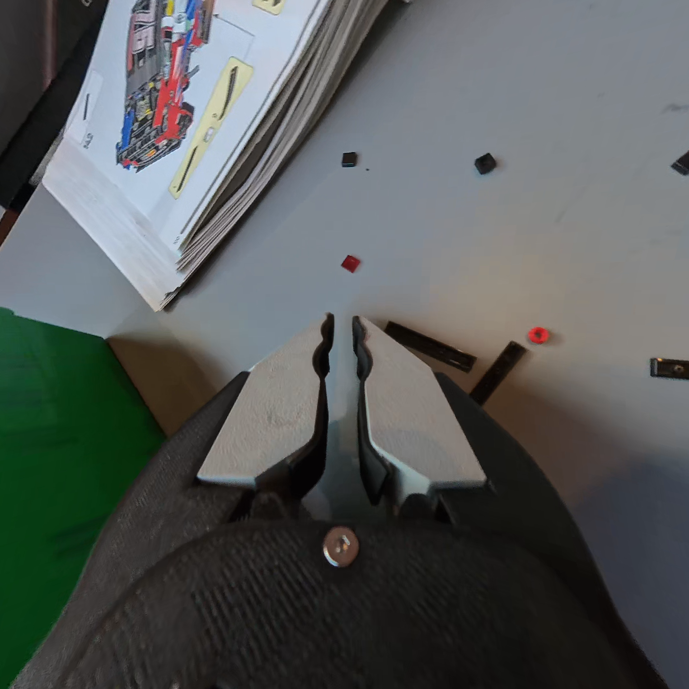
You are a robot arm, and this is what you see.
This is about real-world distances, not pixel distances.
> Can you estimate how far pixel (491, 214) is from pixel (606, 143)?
6.2 centimetres
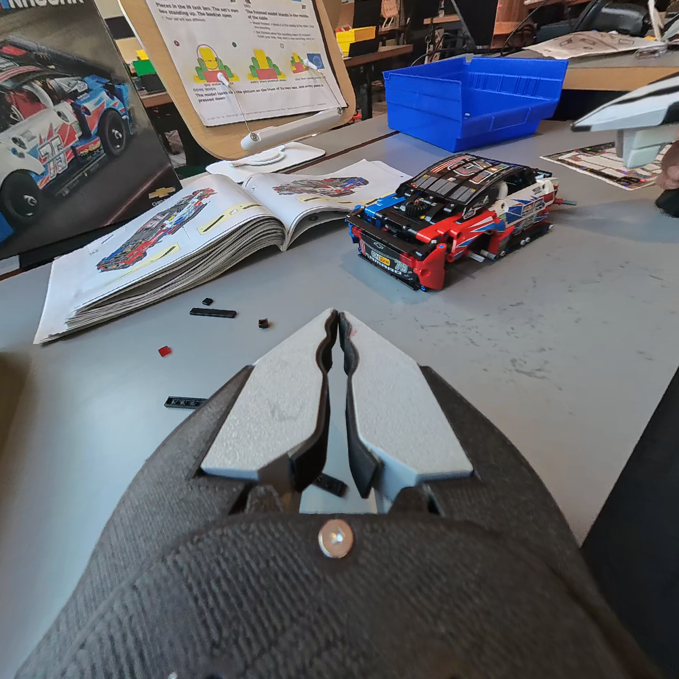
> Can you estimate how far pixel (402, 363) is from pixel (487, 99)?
82.4 centimetres
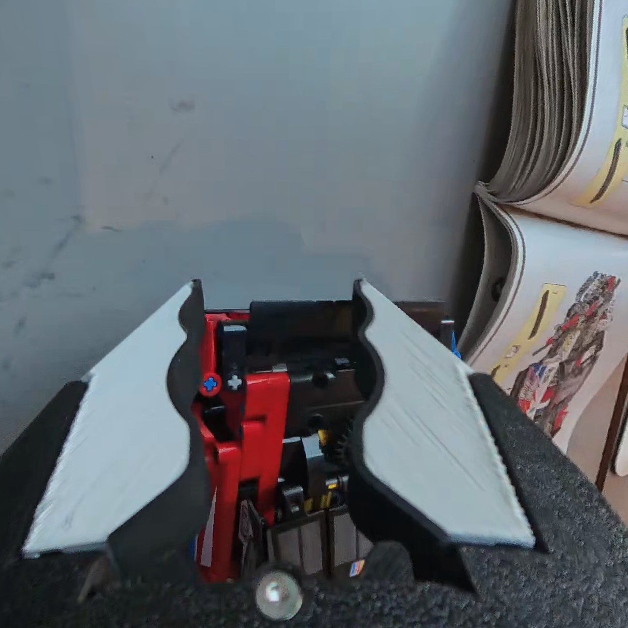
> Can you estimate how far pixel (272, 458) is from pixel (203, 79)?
13.8 centimetres
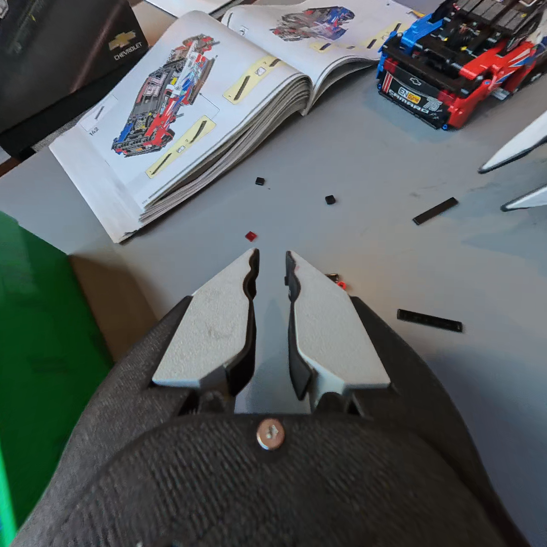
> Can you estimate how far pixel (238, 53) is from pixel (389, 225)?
24.8 centimetres
